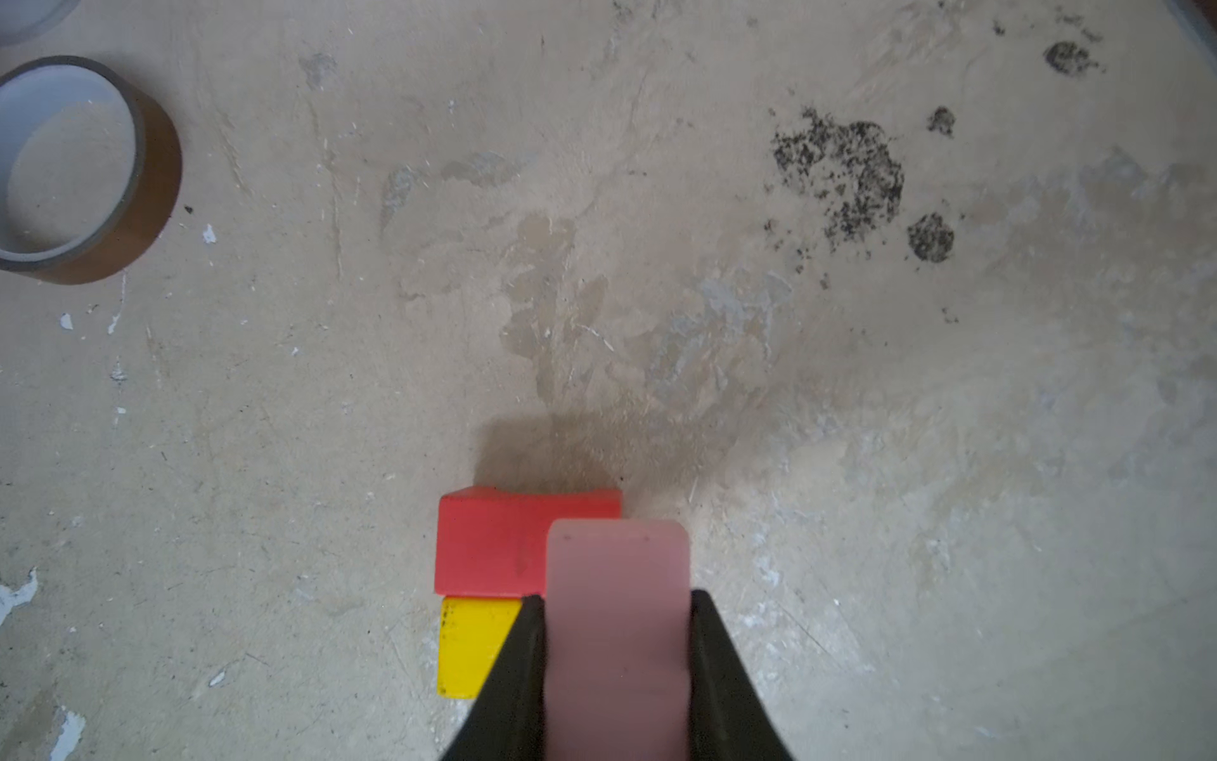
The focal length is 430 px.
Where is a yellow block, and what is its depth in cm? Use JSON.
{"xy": [475, 619], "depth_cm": 13.7}
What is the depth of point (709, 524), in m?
0.165
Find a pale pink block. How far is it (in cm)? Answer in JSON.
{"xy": [618, 564], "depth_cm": 8.1}
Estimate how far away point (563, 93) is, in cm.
18.9
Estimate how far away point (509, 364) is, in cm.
17.6
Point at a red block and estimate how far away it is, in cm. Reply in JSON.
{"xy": [492, 532], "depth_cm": 13.9}
